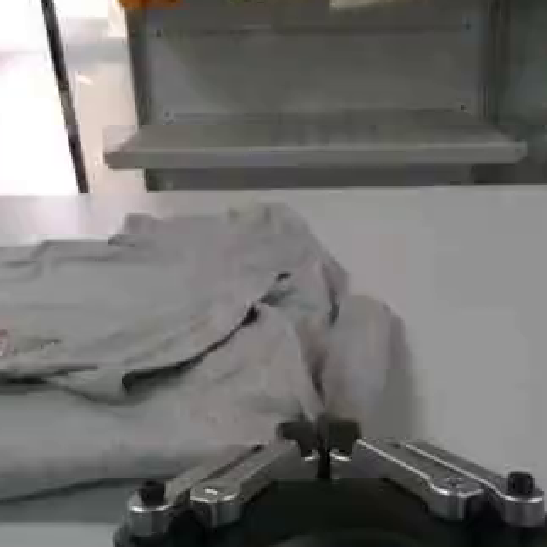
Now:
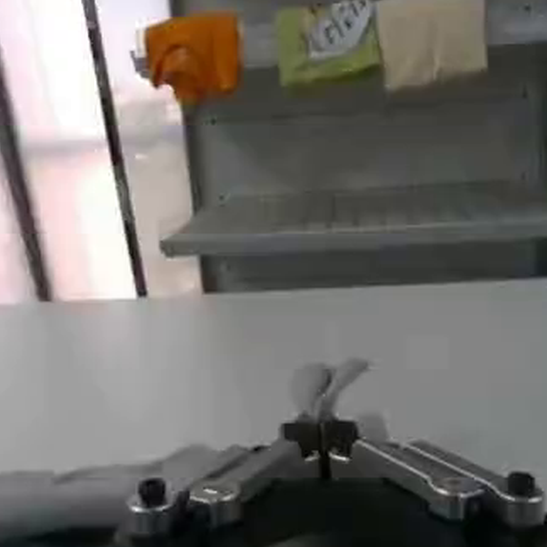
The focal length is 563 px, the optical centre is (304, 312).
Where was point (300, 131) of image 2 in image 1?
[248, 48]
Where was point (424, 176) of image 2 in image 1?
[369, 102]
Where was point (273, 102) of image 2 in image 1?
[221, 16]
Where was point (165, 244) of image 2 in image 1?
[109, 157]
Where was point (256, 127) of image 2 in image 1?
[204, 42]
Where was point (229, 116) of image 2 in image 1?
[176, 28]
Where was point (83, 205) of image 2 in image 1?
[23, 117]
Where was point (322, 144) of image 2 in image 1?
[270, 64]
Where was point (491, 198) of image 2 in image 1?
[431, 126]
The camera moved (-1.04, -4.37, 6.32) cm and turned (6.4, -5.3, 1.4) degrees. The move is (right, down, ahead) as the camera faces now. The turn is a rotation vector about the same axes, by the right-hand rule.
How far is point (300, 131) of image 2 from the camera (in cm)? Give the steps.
In image 1: (248, 48)
Lens distortion: small
Without the rotation = (248, 48) rotated by (-6.4, 5.3, -1.4) degrees = (296, 123)
Shift in y = 123 - 131 = -8 px, too small to triangulate
Estimated depth ≈ 144.7 cm
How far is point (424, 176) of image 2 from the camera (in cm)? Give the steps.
In image 1: (369, 102)
Lens distortion: small
Without the rotation = (369, 102) rotated by (-6.4, 5.3, -1.4) degrees = (415, 167)
Shift in x = 415 - 424 = -9 px, too small to triangulate
Estimated depth ≈ 145.6 cm
